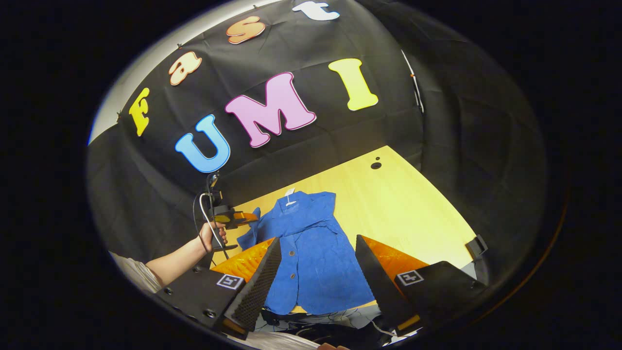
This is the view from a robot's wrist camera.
1. Which one is closer to the lens, point <417, 105> or the yellow table at <408, 204>, in this image? Reply in plain English.
Of point <417, 105> and the yellow table at <408, 204>, the shallower in depth is the yellow table at <408, 204>.
2. Given point <265, 218> and the blue button-front jacket at <311, 253>, return the one closer to the camera. Reply in plain English.
Checking point <265, 218> against the blue button-front jacket at <311, 253>, the one with less depth is the blue button-front jacket at <311, 253>.
3. Depth check: is point <287, 226> in front of point <394, 192> from the camera's point of view?
no
